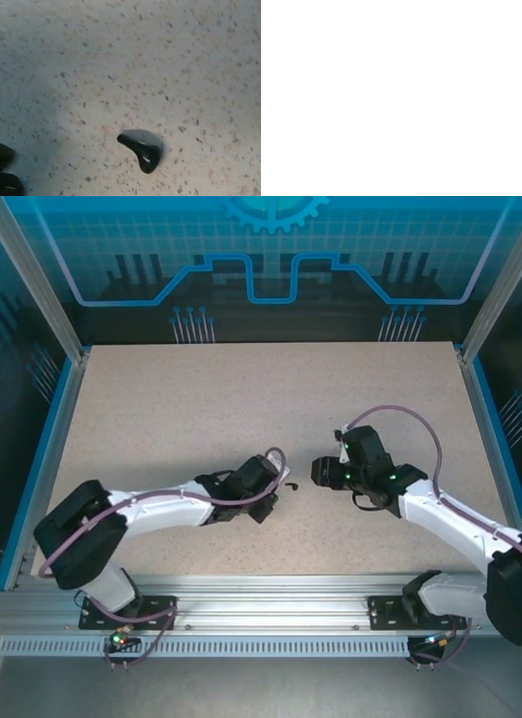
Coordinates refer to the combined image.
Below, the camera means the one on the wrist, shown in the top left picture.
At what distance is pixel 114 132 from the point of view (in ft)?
0.753

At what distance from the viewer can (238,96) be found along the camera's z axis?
0.194 metres

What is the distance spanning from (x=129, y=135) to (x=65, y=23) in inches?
3.85

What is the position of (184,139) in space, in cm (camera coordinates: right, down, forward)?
(3.1, 2.4, 20.6)

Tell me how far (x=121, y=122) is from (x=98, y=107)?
0.067ft

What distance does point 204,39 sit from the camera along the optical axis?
0.686ft

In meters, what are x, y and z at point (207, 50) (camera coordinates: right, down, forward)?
(0.045, -0.028, 0.207)

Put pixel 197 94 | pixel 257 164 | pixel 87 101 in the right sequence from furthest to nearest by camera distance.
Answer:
pixel 87 101 > pixel 197 94 > pixel 257 164

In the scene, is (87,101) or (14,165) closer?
(87,101)

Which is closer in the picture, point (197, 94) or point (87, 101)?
point (197, 94)

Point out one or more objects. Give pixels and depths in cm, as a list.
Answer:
- black case (149, 160): 20.8 cm

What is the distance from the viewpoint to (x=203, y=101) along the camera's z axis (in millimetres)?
204

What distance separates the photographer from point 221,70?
0.201 meters

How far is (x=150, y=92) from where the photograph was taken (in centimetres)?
22.1

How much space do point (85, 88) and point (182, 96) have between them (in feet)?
0.231

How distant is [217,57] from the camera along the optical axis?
203 millimetres

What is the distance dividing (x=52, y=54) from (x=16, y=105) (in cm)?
4.7

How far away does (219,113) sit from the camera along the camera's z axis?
19.8cm
